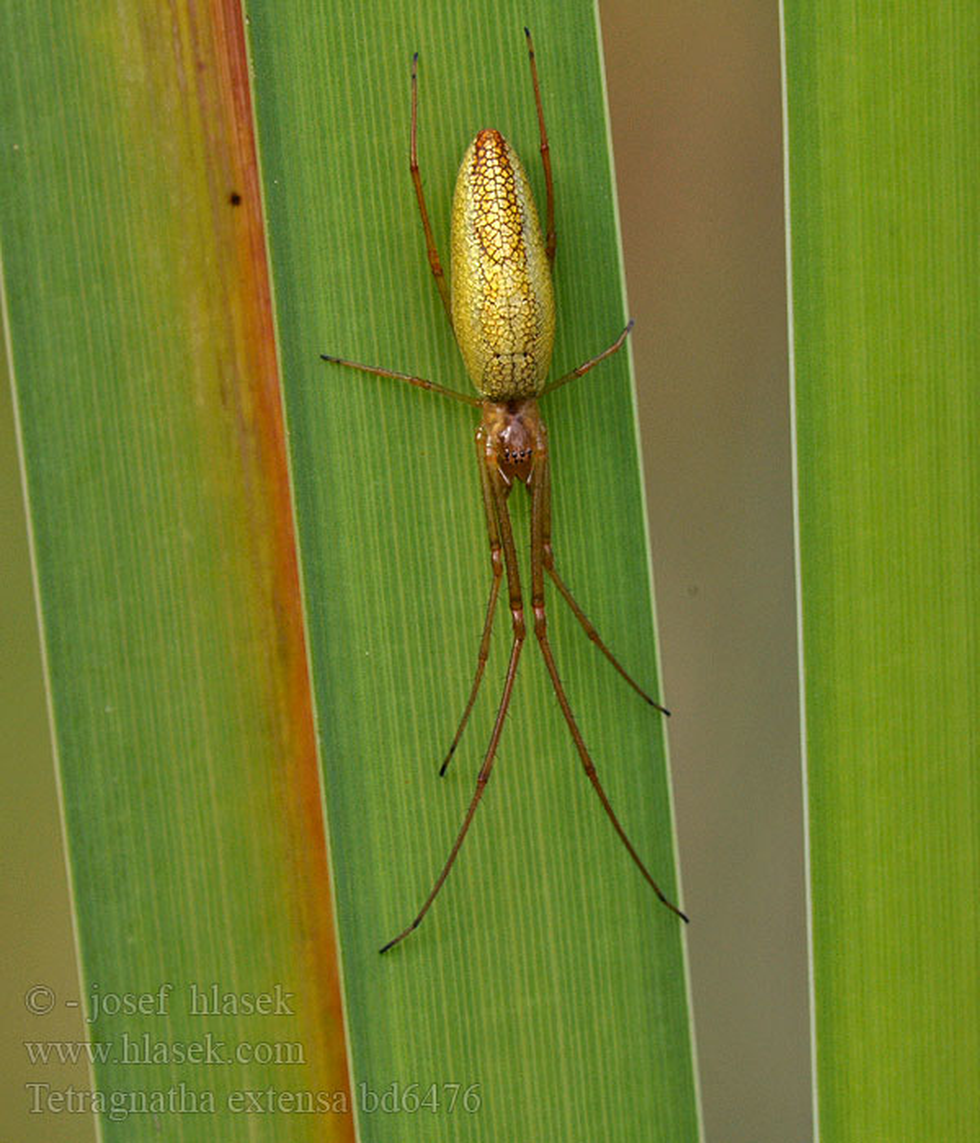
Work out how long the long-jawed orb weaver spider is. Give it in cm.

2.8

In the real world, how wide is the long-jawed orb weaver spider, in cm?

0.9

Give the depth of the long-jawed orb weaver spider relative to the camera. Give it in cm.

4.9

